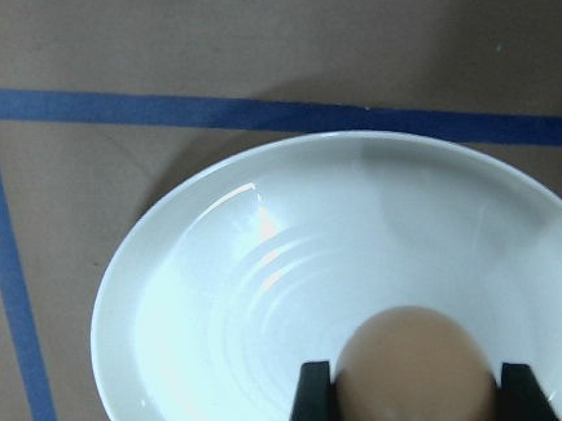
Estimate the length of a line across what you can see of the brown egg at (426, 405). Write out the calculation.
Physical span ≈ 3.6 cm
Edge pixels: (338, 408), (494, 404)
Apparent span = √((494 − 338)² + (408 − 404)²) = 156 px
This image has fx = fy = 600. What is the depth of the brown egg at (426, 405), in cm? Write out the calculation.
Depth = focal length × physical span ÷ apparent span = 600 × 3.6 ÷ 156 = 13.8 cm
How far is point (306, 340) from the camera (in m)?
0.217
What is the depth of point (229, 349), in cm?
21.8
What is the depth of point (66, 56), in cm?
17.6
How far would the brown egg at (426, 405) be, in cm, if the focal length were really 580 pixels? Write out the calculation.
Depth = focal length × physical span ÷ apparent span = 580 × 3.6 ÷ 156 = 13.4 cm
